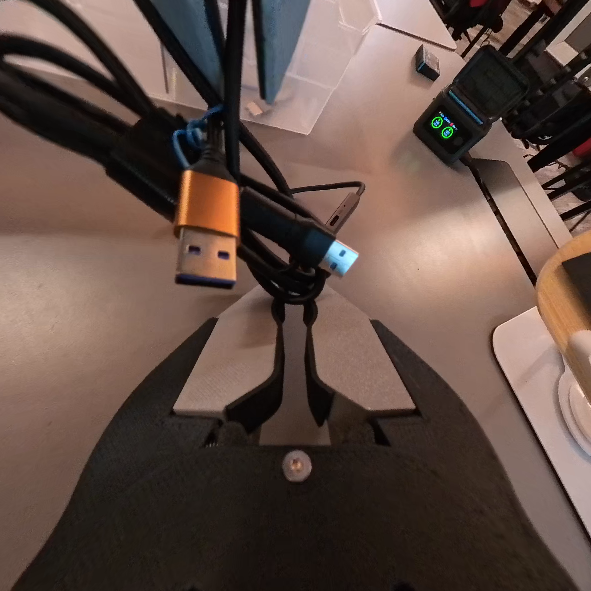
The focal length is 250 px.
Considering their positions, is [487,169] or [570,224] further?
[570,224]

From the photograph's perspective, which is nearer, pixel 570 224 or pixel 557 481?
pixel 557 481

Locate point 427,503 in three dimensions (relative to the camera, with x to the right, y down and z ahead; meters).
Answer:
(0.024, 0.038, 0.045)

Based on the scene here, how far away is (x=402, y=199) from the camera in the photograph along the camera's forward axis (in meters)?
0.282

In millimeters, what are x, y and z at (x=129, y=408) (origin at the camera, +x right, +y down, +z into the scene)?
(-43, 29, 64)

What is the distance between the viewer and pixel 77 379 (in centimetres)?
13.4

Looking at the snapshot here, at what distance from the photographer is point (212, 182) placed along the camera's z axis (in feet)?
0.198

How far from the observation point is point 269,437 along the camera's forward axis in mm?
157

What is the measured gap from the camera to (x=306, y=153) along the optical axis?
25.3 centimetres

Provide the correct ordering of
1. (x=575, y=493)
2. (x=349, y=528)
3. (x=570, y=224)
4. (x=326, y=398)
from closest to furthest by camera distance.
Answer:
(x=349, y=528)
(x=326, y=398)
(x=575, y=493)
(x=570, y=224)

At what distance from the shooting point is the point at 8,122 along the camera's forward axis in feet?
0.540

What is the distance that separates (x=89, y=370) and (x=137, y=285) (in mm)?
54

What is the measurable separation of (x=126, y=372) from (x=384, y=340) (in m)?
0.143

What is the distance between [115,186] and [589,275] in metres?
0.325

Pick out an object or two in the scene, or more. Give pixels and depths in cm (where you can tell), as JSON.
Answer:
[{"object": "slim grey hub", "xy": [343, 212], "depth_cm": 16.2}, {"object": "clear plastic box", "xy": [307, 80]}, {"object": "black-shelled silver plug", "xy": [339, 255], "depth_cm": 9.0}, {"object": "blue twist tie", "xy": [188, 140]}, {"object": "orange USB plug", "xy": [207, 211], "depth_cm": 5.7}, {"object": "wood-rimmed stand", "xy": [563, 287], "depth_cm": 17.0}]

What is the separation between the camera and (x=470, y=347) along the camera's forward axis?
0.242m

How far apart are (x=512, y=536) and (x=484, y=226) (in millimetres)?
371

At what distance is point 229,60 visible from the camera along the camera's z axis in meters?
0.067
